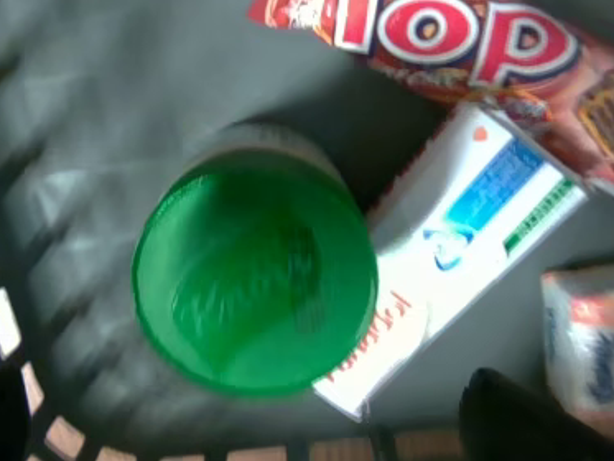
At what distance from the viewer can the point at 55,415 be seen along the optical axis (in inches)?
8.91

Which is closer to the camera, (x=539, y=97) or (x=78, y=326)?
(x=539, y=97)

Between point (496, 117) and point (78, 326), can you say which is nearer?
point (496, 117)

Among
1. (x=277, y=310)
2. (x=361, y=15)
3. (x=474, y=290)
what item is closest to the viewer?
(x=277, y=310)

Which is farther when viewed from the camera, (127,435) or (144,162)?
(127,435)

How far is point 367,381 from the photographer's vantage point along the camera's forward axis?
218 millimetres

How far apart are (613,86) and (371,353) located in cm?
12.8

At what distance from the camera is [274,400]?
0.810 ft

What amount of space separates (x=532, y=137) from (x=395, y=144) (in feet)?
0.159

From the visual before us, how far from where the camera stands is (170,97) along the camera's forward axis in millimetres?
203

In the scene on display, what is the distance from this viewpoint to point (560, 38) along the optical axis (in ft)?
0.622

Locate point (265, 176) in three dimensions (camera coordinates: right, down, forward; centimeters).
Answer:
(-1.0, -1.3, 12.9)

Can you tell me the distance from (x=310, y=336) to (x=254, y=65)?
0.110 meters

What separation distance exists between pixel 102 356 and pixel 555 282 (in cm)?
19.6

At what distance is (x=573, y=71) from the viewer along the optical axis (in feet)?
0.635

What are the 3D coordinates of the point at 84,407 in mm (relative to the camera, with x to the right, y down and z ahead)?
(-102, 82, 238)

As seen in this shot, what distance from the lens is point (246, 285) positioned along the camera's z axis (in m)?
0.136

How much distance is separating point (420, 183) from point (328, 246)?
7.1cm

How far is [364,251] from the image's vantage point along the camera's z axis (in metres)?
0.139

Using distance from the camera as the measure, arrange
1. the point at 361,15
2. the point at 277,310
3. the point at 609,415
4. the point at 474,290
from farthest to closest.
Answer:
1. the point at 609,415
2. the point at 474,290
3. the point at 361,15
4. the point at 277,310

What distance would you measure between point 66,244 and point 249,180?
0.128 metres

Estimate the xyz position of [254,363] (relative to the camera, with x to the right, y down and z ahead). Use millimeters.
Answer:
(-15, 35, 144)

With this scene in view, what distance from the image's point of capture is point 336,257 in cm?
13.8
